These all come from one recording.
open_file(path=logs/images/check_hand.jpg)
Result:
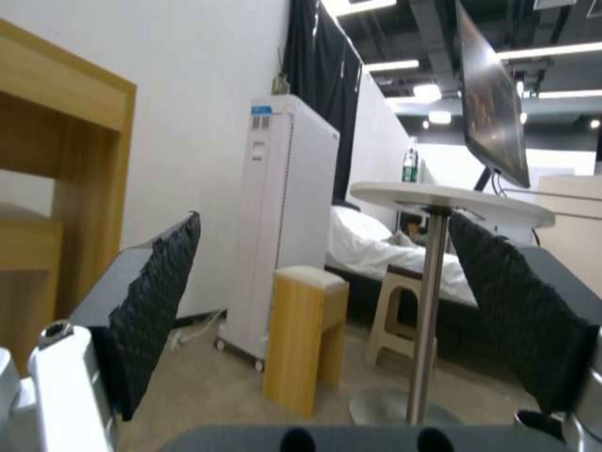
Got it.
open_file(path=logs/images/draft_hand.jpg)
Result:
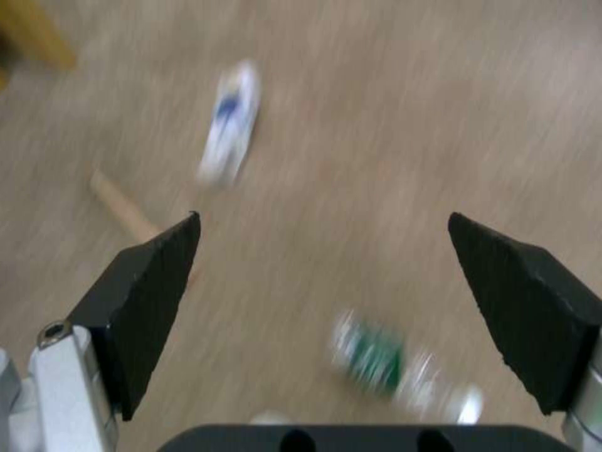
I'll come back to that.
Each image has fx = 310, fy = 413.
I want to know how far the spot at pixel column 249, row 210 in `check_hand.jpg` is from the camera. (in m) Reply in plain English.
Its depth is about 1.58 m.
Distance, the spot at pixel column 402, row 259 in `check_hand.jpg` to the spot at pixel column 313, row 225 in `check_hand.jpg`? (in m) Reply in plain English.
My estimate is 0.93 m.
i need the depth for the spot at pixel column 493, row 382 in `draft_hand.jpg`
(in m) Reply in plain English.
The depth is 0.38 m.
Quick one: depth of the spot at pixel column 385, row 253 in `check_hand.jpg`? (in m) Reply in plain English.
2.38 m, roughly.
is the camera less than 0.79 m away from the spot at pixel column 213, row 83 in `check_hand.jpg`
no
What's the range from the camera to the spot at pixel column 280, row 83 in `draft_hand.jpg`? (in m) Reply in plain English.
Maybe 0.59 m.
